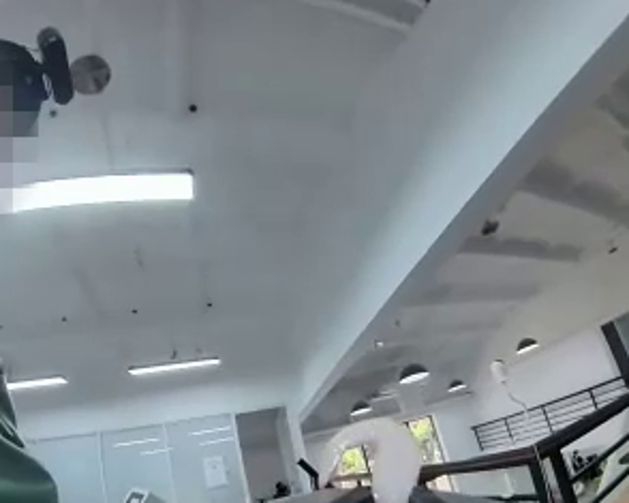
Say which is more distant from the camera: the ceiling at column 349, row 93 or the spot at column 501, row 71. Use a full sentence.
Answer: For the ceiling at column 349, row 93 versus the spot at column 501, row 71, the deeper object is the ceiling at column 349, row 93.
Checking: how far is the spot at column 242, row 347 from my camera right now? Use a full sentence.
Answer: The camera depth at the spot at column 242, row 347 is 5.61 m.
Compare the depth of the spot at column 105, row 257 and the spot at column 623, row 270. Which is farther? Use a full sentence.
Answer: Ranking the spot at column 105, row 257 and the spot at column 623, row 270 by depth, the farther comes out as the spot at column 623, row 270.
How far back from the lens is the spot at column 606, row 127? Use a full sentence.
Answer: From where the picture was taken, the spot at column 606, row 127 is about 2.70 m away.
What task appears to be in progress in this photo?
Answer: No particular task is evident, as the camera is mostly pointed up at the ceiling of an indoor space.
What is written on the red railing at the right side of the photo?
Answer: The railing is black, with no visible writing.
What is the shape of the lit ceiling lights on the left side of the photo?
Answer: They are long, narrow bars.
